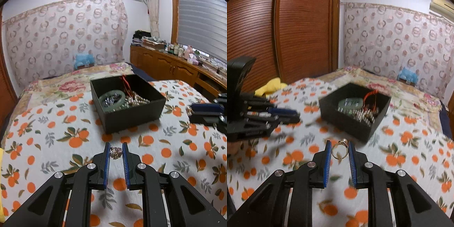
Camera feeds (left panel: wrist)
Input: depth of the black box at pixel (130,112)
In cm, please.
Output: 17.8 cm
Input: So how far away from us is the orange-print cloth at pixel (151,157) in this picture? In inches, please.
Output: 6.5 in
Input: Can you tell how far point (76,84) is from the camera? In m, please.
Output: 0.994 m
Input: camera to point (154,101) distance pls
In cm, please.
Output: 18.5 cm
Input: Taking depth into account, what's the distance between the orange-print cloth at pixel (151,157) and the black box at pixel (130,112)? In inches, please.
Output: 3.4 in
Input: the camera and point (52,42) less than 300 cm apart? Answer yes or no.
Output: yes
